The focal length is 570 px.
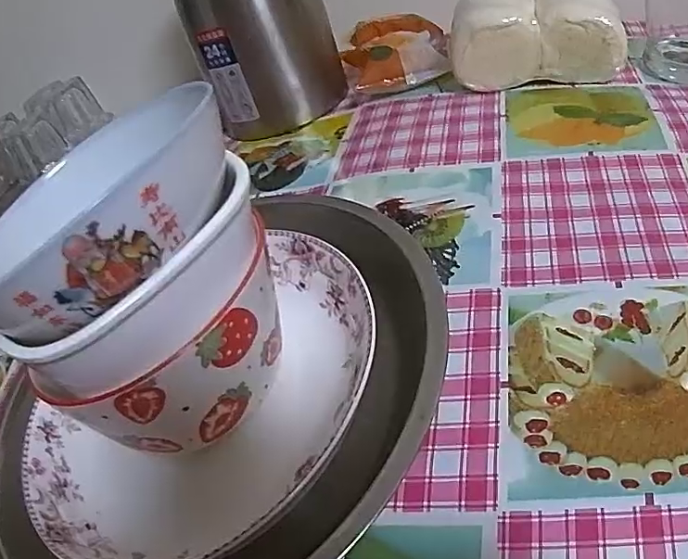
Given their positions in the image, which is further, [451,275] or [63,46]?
[63,46]

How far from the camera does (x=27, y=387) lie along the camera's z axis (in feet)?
0.872

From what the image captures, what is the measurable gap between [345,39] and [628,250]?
1.415ft

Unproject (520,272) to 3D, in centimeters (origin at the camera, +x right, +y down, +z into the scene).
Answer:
(9.3, -0.5, 29.5)

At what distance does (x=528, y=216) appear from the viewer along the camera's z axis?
32.7 cm

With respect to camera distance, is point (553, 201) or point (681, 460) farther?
point (553, 201)

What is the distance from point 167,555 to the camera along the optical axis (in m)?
0.189

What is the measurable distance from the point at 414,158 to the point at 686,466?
0.284m

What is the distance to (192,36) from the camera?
472 millimetres

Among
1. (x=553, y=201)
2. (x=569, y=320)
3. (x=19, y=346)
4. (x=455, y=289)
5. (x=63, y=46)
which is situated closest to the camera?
(x=19, y=346)

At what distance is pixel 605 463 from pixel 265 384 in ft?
0.462

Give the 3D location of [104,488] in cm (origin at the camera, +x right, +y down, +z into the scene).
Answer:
(-11.3, 8.7, 23.1)

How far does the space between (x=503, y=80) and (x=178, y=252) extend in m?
0.365

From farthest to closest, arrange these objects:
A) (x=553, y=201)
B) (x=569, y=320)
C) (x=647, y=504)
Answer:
(x=553, y=201) → (x=569, y=320) → (x=647, y=504)

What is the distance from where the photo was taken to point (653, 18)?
40.7 centimetres

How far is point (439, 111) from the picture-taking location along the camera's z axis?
450mm

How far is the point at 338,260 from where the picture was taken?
0.252m

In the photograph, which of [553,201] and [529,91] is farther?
[529,91]

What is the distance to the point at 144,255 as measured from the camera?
15.8 centimetres

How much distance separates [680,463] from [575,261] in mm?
130

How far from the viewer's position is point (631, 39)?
496 millimetres

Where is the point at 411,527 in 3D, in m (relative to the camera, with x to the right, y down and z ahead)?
(0.025, 0.098, 0.209)

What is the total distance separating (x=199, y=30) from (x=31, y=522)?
16.04 inches
